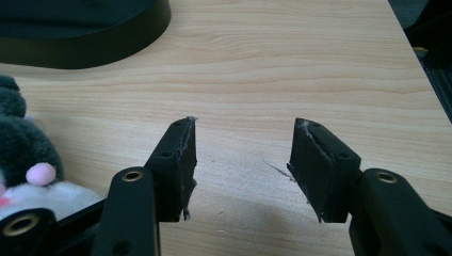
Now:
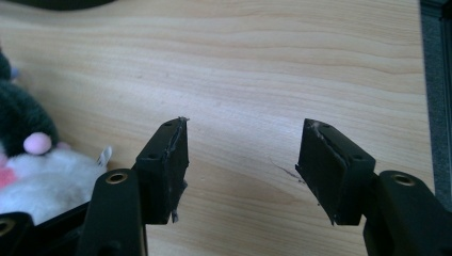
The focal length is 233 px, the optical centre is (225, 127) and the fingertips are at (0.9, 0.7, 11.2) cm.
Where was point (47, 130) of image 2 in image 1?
[53, 163]
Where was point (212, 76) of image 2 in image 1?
[222, 110]
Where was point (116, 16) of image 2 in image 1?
[129, 68]
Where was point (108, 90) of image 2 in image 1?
[118, 130]
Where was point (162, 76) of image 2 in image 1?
[172, 114]
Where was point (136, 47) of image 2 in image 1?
[147, 91]
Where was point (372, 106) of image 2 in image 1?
[390, 123]
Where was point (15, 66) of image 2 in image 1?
[31, 116]
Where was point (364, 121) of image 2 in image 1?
[384, 138]
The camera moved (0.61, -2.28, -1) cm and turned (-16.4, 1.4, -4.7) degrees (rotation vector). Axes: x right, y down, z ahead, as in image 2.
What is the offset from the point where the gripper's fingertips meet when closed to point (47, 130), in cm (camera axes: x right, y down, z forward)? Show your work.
Match in image 1: (53, 163)
Lens distortion: small
With the camera's turn undone = (53, 163) rotated by (16.4, -1.4, 4.7) degrees = (43, 81)
Disparity in y = 81 - 130 = -49 px
Pixels from centre = 81 - 127 = -46 px
Depth = (focal length × move down - pixels from centre × move ahead) / disparity = (233 × (-2.28) - (-46) × (-1)) / (-49) = (-531.24 - 46) / (-49) = -577.24 / (-49) = 11.8 cm
Right of the camera = (x - centre x) × depth / focal length = (47 - 225) × 11.8 / 233 = -9.0 cm
Down from the camera = (y - centre y) × depth / focal length = (130 - 127) × 11.8 / 233 = 0.2 cm
Offset = (right, down, depth) - fingertips = (-9.0, 0.2, 11.8) - (0.9, 0.7, 11.2) = (-9.9, -0.5, 0.6) cm
Between the fingers? no
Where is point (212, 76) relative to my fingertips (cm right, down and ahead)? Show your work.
Match in image 1: (222, 110)
Lens distortion: small
With the camera's turn undone = (222, 110) rotated by (16.4, -1.4, 4.7) degrees = (220, 39)
Disparity in y = 39 - 76 = -37 px
Pixels from centre = 39 - 127 = -88 px
Depth = (focal length × move down - pixels from centre × move ahead) / disparity = (233 × (-2.28) - (-88) × (-1)) / (-37) = (-531.24 - 88) / (-37) = -619.24 / (-37) = 16.7 cm
Right of the camera = (x - centre x) × depth / focal length = (212 - 225) × 16.7 / 233 = -0.9 cm
Down from the camera = (y - centre y) × depth / focal length = (76 - 127) × 16.7 / 233 = -3.7 cm
Offset = (right, down, depth) - fingertips = (-0.9, -3.7, 16.7) - (0.9, 0.7, 11.2) = (-1.8, -4.4, 5.5) cm
Between the fingers? no
